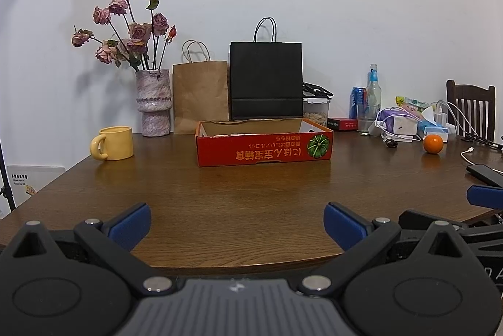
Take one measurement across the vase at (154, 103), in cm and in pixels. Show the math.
True span: about 12.6 cm
Edge pixels: (137, 104), (172, 102)
Span in the image = sqrt((172 - 137)^2 + (104 - 102)^2) = 35 px
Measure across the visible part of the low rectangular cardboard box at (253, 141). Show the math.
True span: about 32.4 cm
Edge pixels: (196, 144), (332, 138)
Span in the image = sqrt((332 - 196)^2 + (144 - 138)^2) = 136 px
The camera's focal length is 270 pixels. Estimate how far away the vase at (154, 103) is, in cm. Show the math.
Distance = focal length * true span / span in the image = 270 * 12.6 / 35 = 97.2 cm
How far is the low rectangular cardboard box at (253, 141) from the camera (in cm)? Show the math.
Distance = focal length * true span / span in the image = 270 * 32.4 / 136 = 64.3 cm
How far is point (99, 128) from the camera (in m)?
1.047
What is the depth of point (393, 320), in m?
0.041
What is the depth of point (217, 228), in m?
0.361
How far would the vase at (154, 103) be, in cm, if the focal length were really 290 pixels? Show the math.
Distance = focal length * true span / span in the image = 290 * 12.6 / 35 = 104.4 cm
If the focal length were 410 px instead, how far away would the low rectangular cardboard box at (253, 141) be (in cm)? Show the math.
Distance = focal length * true span / span in the image = 410 * 32.4 / 136 = 97.7 cm
